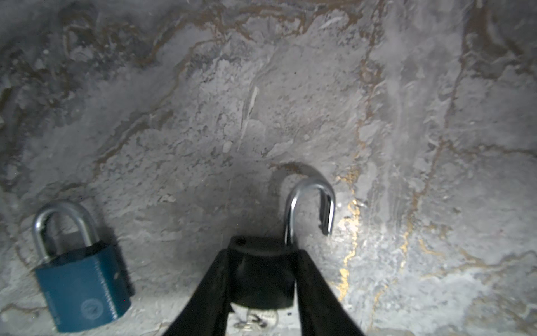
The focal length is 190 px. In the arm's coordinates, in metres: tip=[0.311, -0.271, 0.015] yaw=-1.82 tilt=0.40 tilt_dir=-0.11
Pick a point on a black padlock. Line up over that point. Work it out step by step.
Black padlock: at (261, 277)
Going straight down, the gripper lands at: (262, 265)
Offset right in the image ≈ 0.000 m
Offset up in the image ≈ 0.002 m
Image right, in the arm's axes = (cos(yaw), sin(yaw)) = (cos(-1.82), sin(-1.82)) = (-0.247, -0.969)
Image up, in the arm's axes = (-sin(yaw), cos(yaw)) = (0.969, -0.247)
Move = offset right × image right + offset up × image up = 0.000 × (-0.247, -0.969) + 0.002 × (0.969, -0.247) = (0.002, 0.000) m
New position = tip + move = (0.311, -0.271) + (0.002, 0.000) = (0.313, -0.271) m
Length of the move = √(0.002² + 0.000²) = 0.002 m
Lined up to begin with (within 0.02 m)? 0.002 < 0.02, so yes
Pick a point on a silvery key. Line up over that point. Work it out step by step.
Silvery key: at (255, 319)
Going straight down, the gripper lands at: (262, 265)
Offset right in the image ≈ -0.005 m
Offset up in the image ≈ -0.034 m
Image right, in the arm's axes = (cos(yaw), sin(yaw)) = (cos(-1.82), sin(-1.82)) = (-0.247, -0.969)
Image up, in the arm's axes = (-sin(yaw), cos(yaw)) = (0.969, -0.247)
Move = offset right × image right + offset up × image up = -0.005 × (-0.247, -0.969) + (-0.034) × (0.969, -0.247) = (-0.032, 0.013) m
New position = tip + move = (0.311, -0.271) + (-0.032, 0.013) = (0.279, -0.258) m
Length of the move = √((-0.032)² + 0.013²) = 0.035 m
Lined up to begin with (within 0.02 m)? 0.035 ≥ 0.02, so no
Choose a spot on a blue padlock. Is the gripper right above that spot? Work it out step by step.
Blue padlock: at (84, 288)
Going straight down, the gripper lands at: (262, 265)
Offset right in the image ≈ -0.087 m
Offset up in the image ≈ -0.009 m
Image right, in the arm's axes = (cos(yaw), sin(yaw)) = (cos(-1.82), sin(-1.82)) = (-0.247, -0.969)
Image up, in the arm's axes = (-sin(yaw), cos(yaw)) = (0.969, -0.247)
Move = offset right × image right + offset up × image up = -0.087 × (-0.247, -0.969) + (-0.009) × (0.969, -0.247) = (0.013, 0.087) m
New position = tip + move = (0.311, -0.271) + (0.013, 0.087) = (0.324, -0.184) m
Length of the move = √(0.013² + 0.087²) = 0.088 m
Lined up (within 0.02 m)? 0.088 ≥ 0.02, so no
